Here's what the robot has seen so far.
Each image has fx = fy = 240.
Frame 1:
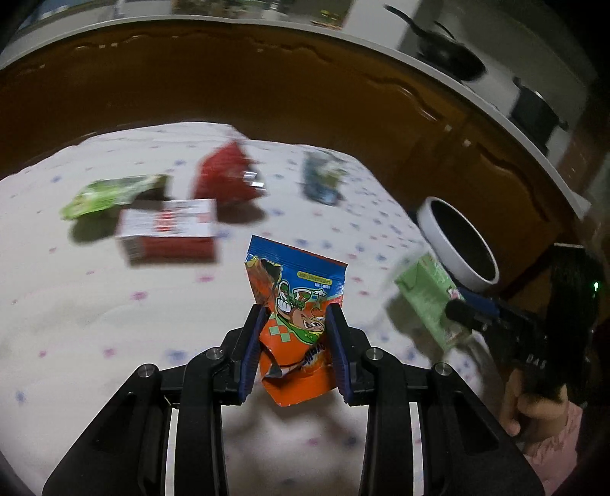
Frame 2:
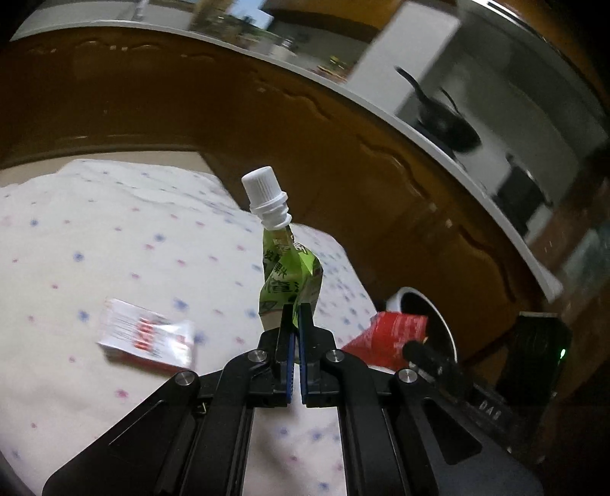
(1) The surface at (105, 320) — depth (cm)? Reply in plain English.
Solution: The surface at (105, 320) sits about 14.5 cm away.
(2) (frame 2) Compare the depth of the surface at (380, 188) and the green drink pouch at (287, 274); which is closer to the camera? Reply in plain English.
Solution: The green drink pouch at (287, 274) is in front.
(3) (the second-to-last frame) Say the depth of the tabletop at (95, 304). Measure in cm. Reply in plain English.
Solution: Close to 13.8 cm.
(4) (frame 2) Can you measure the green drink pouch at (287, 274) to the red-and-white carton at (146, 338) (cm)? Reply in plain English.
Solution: Roughly 14.4 cm in a straight line.
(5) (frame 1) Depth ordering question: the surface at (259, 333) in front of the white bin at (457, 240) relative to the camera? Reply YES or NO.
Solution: YES.
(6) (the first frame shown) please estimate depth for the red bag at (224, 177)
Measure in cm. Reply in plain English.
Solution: The camera is 20.5 cm from the red bag at (224, 177).
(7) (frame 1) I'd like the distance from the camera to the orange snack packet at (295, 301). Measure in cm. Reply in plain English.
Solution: 12.0 cm.
